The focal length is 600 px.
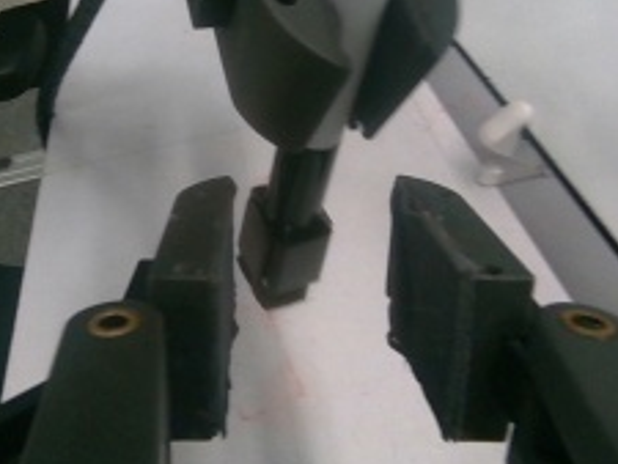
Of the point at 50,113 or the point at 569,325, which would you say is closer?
the point at 569,325

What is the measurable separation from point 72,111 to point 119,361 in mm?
316

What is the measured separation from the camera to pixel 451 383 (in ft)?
0.265

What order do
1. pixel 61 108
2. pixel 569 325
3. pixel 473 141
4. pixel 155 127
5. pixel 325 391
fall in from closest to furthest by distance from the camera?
pixel 569 325 < pixel 325 391 < pixel 473 141 < pixel 155 127 < pixel 61 108

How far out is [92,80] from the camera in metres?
0.360

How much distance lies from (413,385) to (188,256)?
0.500ft

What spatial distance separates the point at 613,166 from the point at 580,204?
0.055ft

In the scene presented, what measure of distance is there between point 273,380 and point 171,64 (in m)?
0.223

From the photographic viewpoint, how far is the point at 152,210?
0.283 metres

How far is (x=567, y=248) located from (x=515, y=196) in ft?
0.104

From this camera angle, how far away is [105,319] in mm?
71

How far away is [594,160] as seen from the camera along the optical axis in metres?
0.218

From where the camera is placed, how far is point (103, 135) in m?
0.323

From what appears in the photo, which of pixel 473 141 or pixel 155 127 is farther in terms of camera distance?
pixel 155 127

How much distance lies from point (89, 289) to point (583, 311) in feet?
0.736

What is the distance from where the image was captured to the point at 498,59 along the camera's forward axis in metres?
0.265

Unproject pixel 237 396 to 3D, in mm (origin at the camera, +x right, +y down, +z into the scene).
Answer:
(-26, 59, 218)

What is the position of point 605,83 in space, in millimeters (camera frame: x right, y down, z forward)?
(108, -55, 224)

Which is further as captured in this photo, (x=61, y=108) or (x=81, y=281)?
(x=61, y=108)

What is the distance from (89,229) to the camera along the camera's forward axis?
281mm

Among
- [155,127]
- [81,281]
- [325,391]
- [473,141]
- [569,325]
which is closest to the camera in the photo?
[569,325]

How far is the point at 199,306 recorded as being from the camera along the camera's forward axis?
75mm

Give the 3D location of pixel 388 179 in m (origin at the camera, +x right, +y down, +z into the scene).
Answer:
(0.036, -0.024, 0.277)
